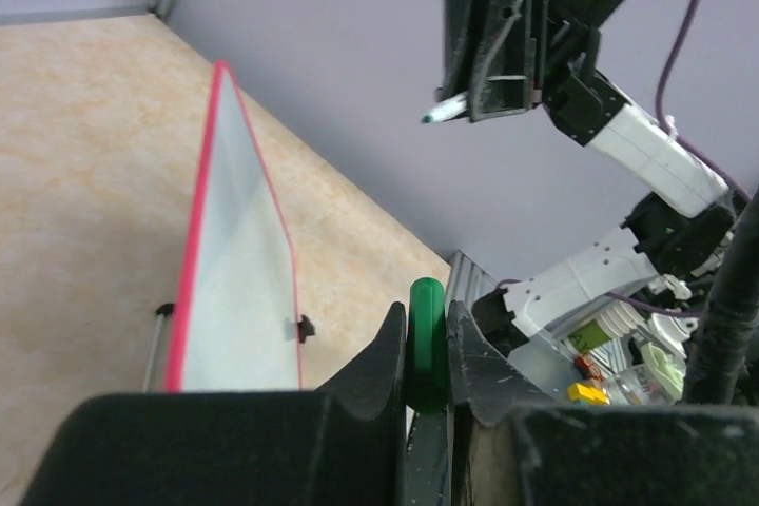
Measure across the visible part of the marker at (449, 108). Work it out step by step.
True size ≈ 2.9 cm
Endpoints: (423, 122), (465, 101)
Size in pixels = √((465 - 423)² + (122 - 101)²) = 47 px
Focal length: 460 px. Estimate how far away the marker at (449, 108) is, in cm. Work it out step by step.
Depth = focal length · true size / size in pixels = 460 · 2.9 / 47 = 28.4 cm
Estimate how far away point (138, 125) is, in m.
0.605
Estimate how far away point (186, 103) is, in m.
0.697
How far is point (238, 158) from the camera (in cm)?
40.0
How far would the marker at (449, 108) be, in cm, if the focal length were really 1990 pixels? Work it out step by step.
Depth = focal length · true size / size in pixels = 1990 · 2.9 / 47 = 122.8 cm
